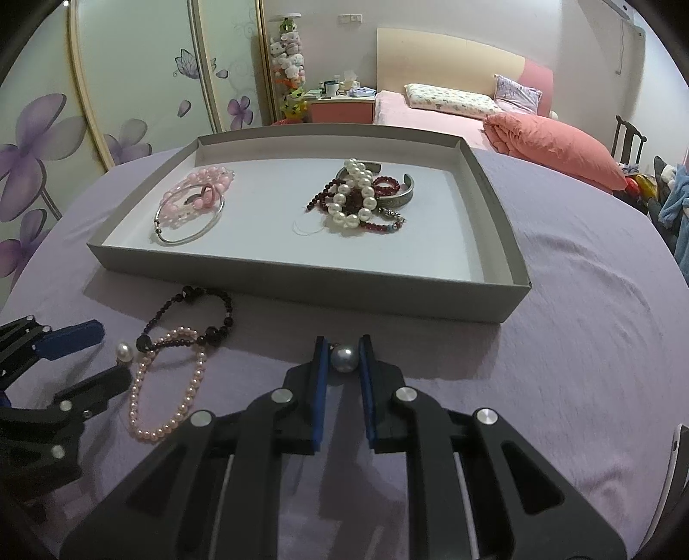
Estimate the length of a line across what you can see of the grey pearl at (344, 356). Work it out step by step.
True size ≈ 1.3 cm
Endpoints: (343, 373), (345, 344)
Apparent size = √((345 − 343)² + (373 − 344)²) = 29 px
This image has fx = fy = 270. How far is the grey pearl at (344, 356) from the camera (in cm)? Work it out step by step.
Distance = focal length × true size / apparent size = 270 × 1.3 / 29 = 12.1 cm
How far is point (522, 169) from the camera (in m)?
0.264
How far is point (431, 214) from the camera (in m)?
0.193
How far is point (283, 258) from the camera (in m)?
0.168
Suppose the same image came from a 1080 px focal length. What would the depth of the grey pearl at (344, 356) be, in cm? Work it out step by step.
Distance = focal length × true size / apparent size = 1080 × 1.3 / 29 = 48.4 cm
